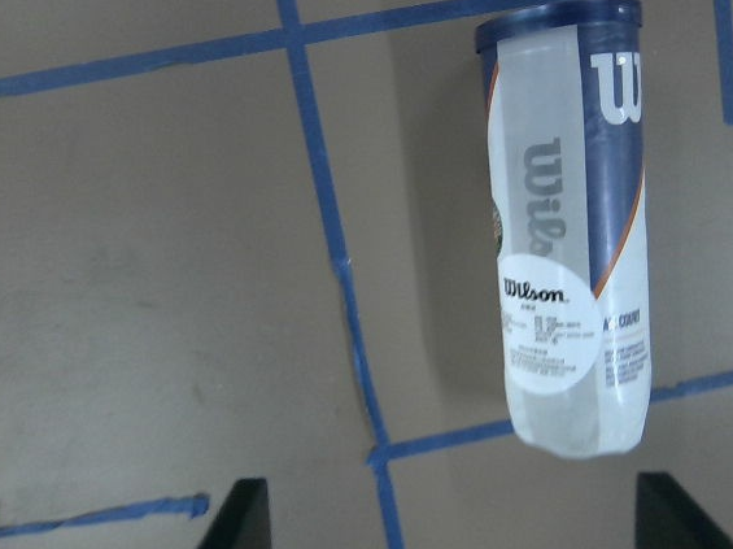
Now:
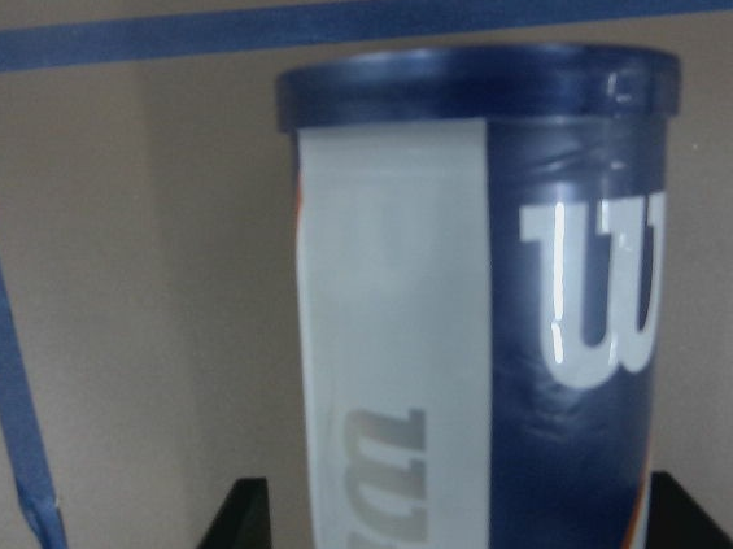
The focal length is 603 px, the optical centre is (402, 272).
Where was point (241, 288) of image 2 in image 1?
[439, 140]
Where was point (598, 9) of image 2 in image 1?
out of view
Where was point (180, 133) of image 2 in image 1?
[408, 63]
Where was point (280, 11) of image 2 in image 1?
[453, 1]
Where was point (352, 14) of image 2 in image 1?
[486, 0]
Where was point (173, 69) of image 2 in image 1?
[404, 33]
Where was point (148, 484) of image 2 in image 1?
[394, 248]
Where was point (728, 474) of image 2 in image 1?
[690, 226]
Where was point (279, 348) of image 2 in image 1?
[457, 170]
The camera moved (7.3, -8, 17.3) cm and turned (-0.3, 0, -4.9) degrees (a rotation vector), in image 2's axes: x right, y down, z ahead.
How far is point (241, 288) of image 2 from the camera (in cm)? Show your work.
Match in image 1: (439, 140)
Lens distortion: small
Without the rotation = (439, 140) rotated by (0.3, 0, 4.9) degrees = (450, 140)
Shift in x = 450 - 241 = 209 px
Pixels from centre = 450 - 402 = 48 px
Depth = (focal length * move right - pixels from centre * move ahead) / shift = (603 * 7.3 - 48 * 17.3) / 209 = (4401.9 - 830.4) / 209 = 3571.5 / 209 = 17.1 cm
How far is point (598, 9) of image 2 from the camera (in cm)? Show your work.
Match in image 1: out of view, so can't triangulate
Estimated depth: about 16.2 cm
